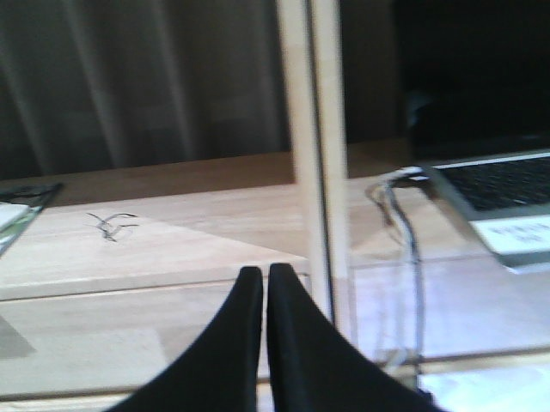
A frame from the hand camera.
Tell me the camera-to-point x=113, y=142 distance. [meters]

0.759 m

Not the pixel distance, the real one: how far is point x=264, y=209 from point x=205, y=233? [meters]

0.080 m

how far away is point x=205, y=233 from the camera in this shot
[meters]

0.485 m

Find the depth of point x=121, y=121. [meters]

0.751 m

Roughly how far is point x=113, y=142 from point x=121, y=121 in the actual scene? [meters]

0.040 m

